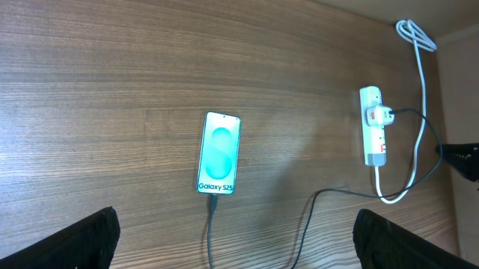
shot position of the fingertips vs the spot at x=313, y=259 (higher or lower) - Higher.
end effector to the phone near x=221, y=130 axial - 13.2 inches.
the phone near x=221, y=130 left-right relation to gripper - Left.
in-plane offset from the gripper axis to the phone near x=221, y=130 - 1.3 inches left and 4.6 inches down.
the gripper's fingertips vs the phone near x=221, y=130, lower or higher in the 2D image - Lower.
